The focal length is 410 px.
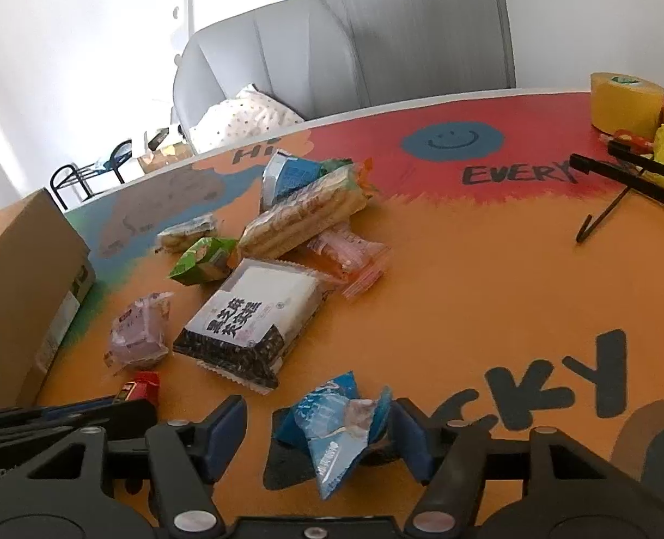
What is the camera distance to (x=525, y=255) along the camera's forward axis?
0.717 ft

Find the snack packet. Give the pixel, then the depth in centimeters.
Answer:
[337, 433], 12.1 centimeters

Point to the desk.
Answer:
[495,296]

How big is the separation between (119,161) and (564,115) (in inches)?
75.95

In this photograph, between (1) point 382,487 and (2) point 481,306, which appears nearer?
(1) point 382,487

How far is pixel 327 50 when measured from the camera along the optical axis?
2.789ft

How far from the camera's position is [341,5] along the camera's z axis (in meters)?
1.523

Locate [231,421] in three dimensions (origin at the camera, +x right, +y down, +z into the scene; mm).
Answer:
(-29, 44, 111)

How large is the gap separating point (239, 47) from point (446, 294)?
95.9cm

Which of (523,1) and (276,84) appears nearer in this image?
(276,84)

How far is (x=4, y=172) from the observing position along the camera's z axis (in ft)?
6.880

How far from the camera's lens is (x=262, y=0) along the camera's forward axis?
1.516m

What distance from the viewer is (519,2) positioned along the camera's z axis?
126.6 cm

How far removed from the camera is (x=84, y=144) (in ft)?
6.474

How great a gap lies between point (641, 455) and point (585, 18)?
49.02 inches

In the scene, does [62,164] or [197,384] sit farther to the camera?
[62,164]

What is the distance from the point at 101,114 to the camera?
1.852m

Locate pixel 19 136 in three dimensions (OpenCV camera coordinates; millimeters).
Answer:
(-1937, -897, 1913)

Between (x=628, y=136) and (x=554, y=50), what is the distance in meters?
1.219
